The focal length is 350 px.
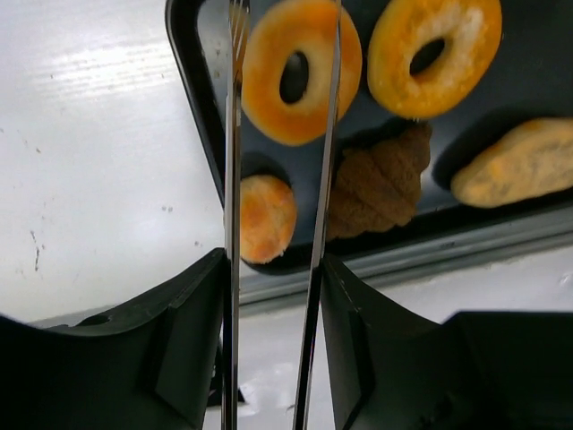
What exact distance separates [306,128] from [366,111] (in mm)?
63

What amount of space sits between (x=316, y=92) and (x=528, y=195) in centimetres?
20.1

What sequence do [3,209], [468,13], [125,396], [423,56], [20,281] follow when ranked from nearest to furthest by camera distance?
1. [125,396]
2. [468,13]
3. [423,56]
4. [3,209]
5. [20,281]

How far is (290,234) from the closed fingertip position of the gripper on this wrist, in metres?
0.133

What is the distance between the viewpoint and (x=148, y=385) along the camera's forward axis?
67mm

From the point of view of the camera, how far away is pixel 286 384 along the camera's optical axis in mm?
397

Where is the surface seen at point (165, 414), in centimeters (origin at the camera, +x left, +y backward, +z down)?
(2.7, -7.9, 4.4)

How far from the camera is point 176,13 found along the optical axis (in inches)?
8.92

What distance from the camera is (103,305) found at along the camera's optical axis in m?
0.334

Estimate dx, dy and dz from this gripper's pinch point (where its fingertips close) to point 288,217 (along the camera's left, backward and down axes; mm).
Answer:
(-8, -125, -17)

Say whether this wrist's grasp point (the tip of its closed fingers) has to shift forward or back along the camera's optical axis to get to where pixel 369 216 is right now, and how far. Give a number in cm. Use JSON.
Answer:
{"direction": "forward", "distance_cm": 12.3}

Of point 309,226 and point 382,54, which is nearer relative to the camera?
point 382,54

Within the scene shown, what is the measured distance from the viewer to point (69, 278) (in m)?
0.319

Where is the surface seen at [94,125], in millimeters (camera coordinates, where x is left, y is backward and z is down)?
(147, -266, -71)

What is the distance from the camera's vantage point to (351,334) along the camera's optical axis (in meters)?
0.077

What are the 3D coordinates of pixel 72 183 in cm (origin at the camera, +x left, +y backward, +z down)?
(17.3, -28.3, -2.8)

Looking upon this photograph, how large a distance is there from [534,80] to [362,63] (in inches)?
5.82

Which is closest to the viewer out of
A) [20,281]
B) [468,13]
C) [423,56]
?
[468,13]

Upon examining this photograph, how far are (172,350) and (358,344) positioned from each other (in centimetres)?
4.2

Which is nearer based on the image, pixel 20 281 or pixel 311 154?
pixel 311 154

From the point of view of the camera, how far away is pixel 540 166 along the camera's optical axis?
27.5cm

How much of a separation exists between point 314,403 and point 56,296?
30.3cm

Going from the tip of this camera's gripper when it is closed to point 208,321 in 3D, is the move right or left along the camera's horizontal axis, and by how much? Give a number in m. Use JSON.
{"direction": "left", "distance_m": 0.020}

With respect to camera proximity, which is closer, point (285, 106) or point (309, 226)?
point (285, 106)

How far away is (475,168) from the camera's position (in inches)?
11.19

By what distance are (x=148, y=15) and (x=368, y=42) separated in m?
0.156

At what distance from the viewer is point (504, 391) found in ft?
0.097
